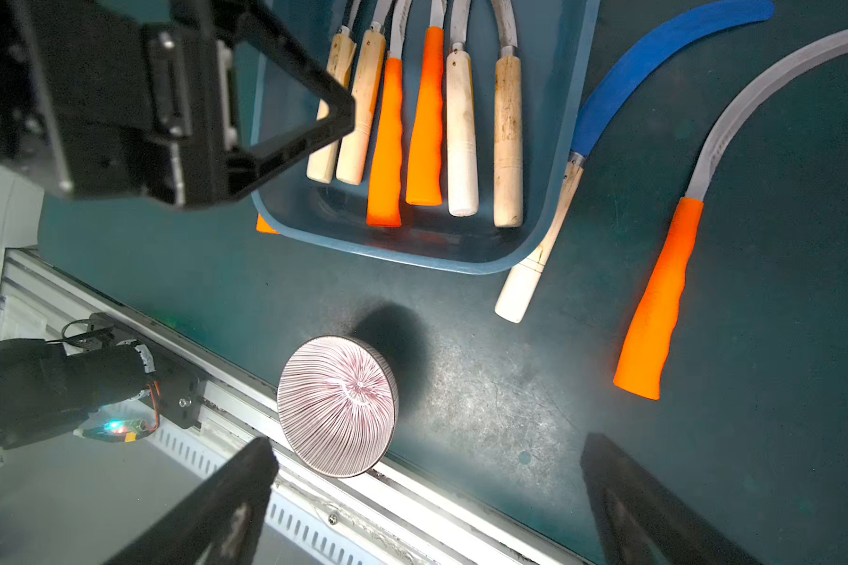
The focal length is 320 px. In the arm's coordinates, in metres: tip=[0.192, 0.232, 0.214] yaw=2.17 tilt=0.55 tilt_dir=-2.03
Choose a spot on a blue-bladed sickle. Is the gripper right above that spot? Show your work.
Blue-bladed sickle: at (686, 25)
Where the gripper would land: (485, 339)
Error right in the image: about 0.151 m
Error up in the image: about 0.232 m
Image right, in the arm's axes = (cos(yaw), sin(yaw)) = (cos(2.17), sin(2.17)) = (-0.564, 0.826)
Image up, in the arm's axes = (-sin(yaw), cos(yaw)) = (-0.826, -0.564)
Move = error right * image right + error up * image up = 0.151 * (-0.564, 0.826) + 0.232 * (-0.826, -0.564) = (-0.277, -0.006) m
Goal = tip + move = (0.192, 0.232) + (-0.277, -0.006) = (-0.085, 0.226) m
Length of the move = sqrt((-0.277)^2 + (-0.006)^2) = 0.277 m
Lined up (within 0.02 m)? 0.277 >= 0.02, so no
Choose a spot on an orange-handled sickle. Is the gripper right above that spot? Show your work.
Orange-handled sickle: at (425, 156)
Where the gripper would land: (485, 339)
Error right in the image: about -0.050 m
Error up in the image: about 0.153 m
Image right, in the arm's axes = (cos(yaw), sin(yaw)) = (cos(2.17), sin(2.17)) = (-0.564, 0.826)
Image up, in the arm's axes = (-sin(yaw), cos(yaw)) = (-0.826, -0.564)
Move = error right * image right + error up * image up = -0.050 * (-0.564, 0.826) + 0.153 * (-0.826, -0.564) = (-0.098, -0.128) m
Goal = tip + move = (0.192, 0.232) + (-0.098, -0.128) = (0.094, 0.104) m
Length of the move = sqrt((-0.098)^2 + (-0.128)^2) = 0.161 m
Lined up (within 0.02 m)? 0.161 >= 0.02, so no
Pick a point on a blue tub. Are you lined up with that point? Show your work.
Blue tub: at (318, 214)
Where the gripper would land: (485, 339)
Error right in the image: about -0.158 m
Error up in the image: about 0.111 m
Image right, in the arm's axes = (cos(yaw), sin(yaw)) = (cos(2.17), sin(2.17)) = (-0.564, 0.826)
Image up, in the arm's axes = (-sin(yaw), cos(yaw)) = (-0.826, -0.564)
Move = error right * image right + error up * image up = -0.158 * (-0.564, 0.826) + 0.111 * (-0.826, -0.564) = (-0.003, -0.193) m
Goal = tip + move = (0.192, 0.232) + (-0.003, -0.193) = (0.189, 0.039) m
Length of the move = sqrt((-0.003)^2 + (-0.193)^2) = 0.193 m
Lined up (within 0.02 m)? 0.193 >= 0.02, so no
